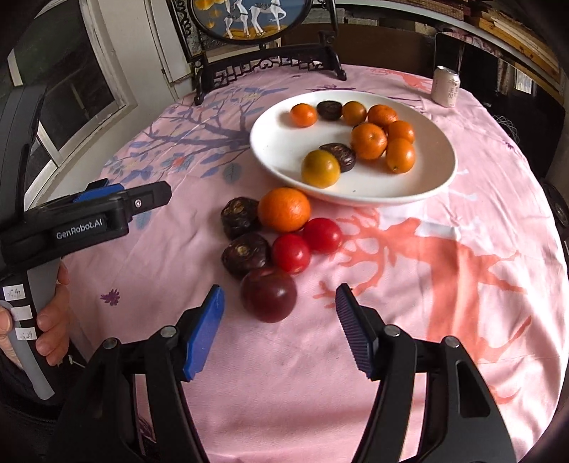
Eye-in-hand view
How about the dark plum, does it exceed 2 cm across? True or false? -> true
